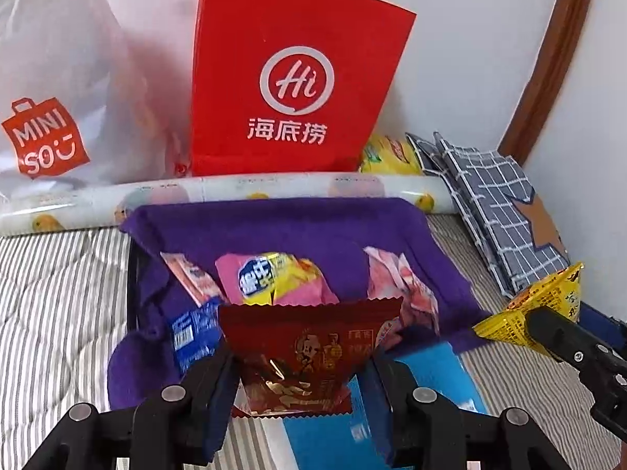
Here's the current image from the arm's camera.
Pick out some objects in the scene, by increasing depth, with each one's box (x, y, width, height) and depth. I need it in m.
blue package: [171, 297, 52, 79]; 0.230 m
pink snack bag: [215, 253, 124, 53]; 0.245 m
pink snack bag: [160, 252, 67, 55]; 0.254 m
pink snack bag: [364, 246, 76, 102]; 0.289 m
purple cloth: [107, 198, 381, 211]; 0.378 m
gray checkered fabric: [435, 133, 135, 161]; 0.498 m

